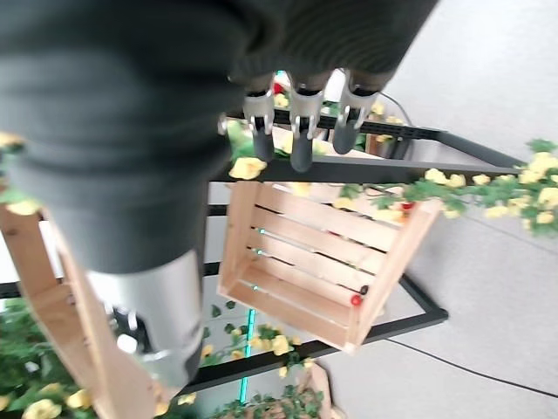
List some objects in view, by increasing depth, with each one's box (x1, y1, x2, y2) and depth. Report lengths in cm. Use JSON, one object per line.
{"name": "yellow flower garland", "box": [229, 157, 267, 180], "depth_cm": 32.2}
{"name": "black metal rack", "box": [0, 109, 523, 394], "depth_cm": 39.7}
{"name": "green leafy plant", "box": [339, 139, 558, 237], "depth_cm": 53.3}
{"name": "small red ball", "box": [350, 294, 363, 306], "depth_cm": 74.9}
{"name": "wooden crate", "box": [219, 182, 441, 353], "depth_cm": 76.2}

